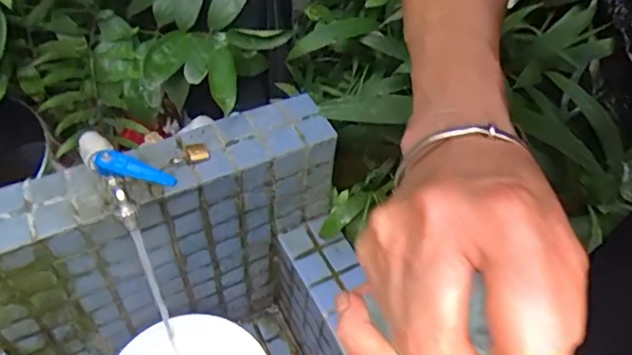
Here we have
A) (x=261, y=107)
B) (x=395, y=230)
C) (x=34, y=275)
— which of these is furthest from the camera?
(x=261, y=107)

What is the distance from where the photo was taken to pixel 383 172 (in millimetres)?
925

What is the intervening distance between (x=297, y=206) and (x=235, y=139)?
0.543ft

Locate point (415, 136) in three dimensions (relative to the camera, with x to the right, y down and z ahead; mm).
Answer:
(48, -20, 261)

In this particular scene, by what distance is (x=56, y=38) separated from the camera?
80.0 centimetres

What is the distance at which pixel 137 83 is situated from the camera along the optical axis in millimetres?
776

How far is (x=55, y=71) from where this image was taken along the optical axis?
2.579 ft

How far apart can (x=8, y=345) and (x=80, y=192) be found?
266mm

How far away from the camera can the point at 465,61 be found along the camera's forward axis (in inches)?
10.69

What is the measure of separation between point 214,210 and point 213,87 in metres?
0.165

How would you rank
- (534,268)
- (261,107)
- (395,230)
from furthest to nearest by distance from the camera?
(261,107)
(395,230)
(534,268)

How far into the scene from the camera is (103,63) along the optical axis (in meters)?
0.778

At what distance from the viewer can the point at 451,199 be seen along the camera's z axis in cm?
17.8

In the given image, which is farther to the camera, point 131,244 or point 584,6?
point 584,6

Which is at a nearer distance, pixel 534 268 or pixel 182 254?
pixel 534 268

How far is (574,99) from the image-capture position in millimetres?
816

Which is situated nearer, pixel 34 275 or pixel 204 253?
pixel 34 275

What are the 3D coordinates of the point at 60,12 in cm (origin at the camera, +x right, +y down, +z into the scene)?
(-39.0, -25.2, 79.9)

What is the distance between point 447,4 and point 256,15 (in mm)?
499

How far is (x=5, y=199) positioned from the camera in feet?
2.060

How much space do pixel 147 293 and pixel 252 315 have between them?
0.281 meters

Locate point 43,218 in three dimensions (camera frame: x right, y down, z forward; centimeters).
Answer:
(-31.8, 4.7, 61.1)

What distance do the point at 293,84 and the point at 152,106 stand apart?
0.712 ft
